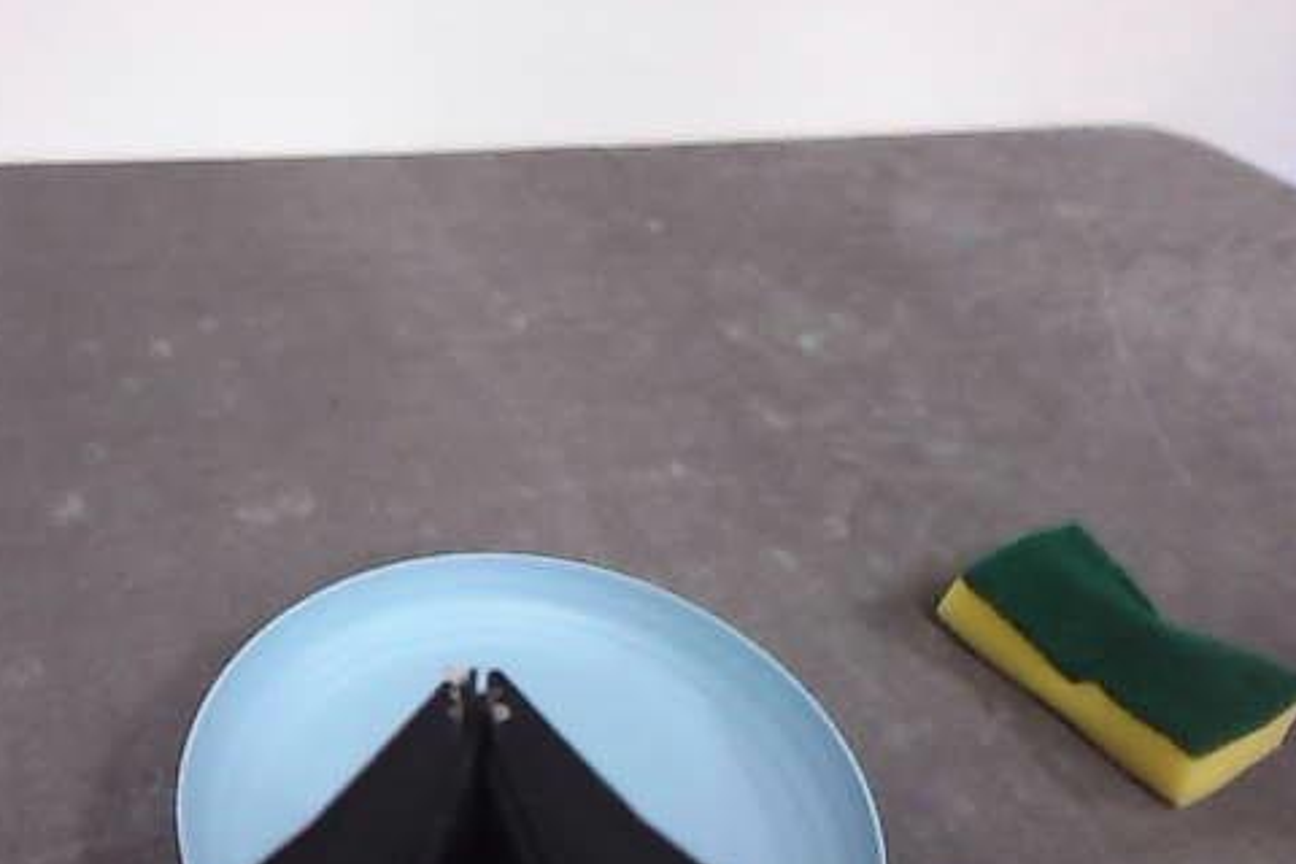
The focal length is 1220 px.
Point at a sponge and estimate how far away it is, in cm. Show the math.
Pixel: (1178, 706)
Opposite edges: (1075, 724), (1154, 607)
Apparent size = sqrt((1154 - 1075)^2 + (724 - 607)^2) = 141 px
Real size: about 4.9 cm
Depth = focal length * real size / apparent size = 1220 * 4.9 / 141 = 42.4 cm
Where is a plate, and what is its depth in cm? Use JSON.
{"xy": [681, 714], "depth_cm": 41.0}
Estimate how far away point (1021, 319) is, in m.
0.712
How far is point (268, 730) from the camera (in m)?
0.378
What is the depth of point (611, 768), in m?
0.389
